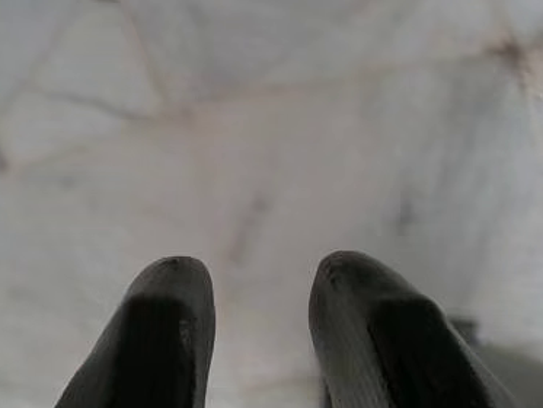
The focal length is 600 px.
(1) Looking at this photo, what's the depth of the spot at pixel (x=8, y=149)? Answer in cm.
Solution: About 66.1 cm
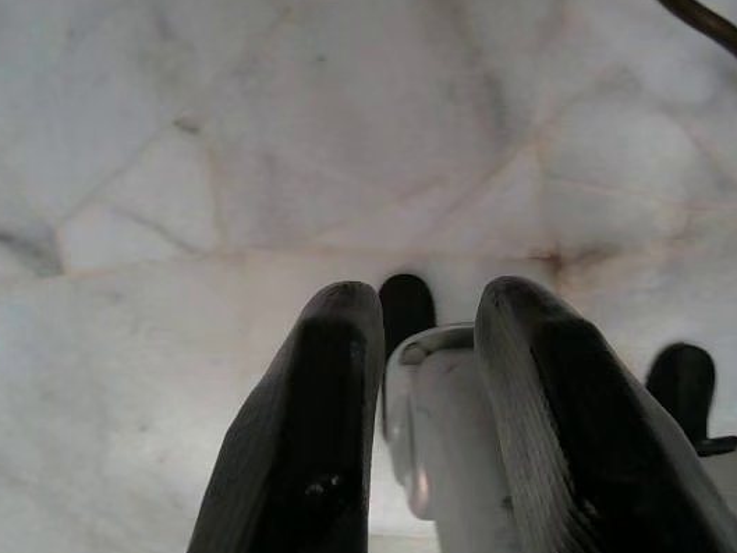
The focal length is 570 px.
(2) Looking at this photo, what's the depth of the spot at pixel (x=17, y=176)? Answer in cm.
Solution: About 68.5 cm
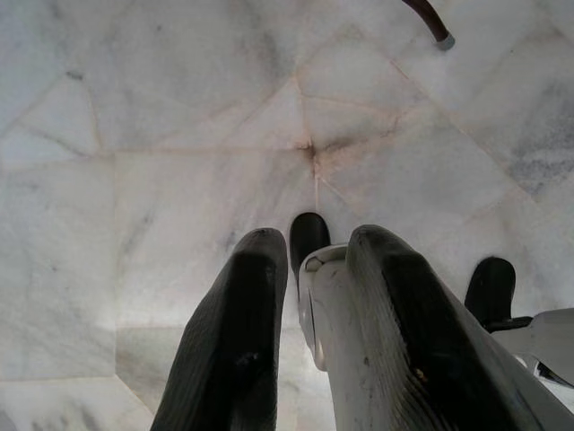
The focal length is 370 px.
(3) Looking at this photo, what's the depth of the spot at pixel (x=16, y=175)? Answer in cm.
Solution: About 66.4 cm
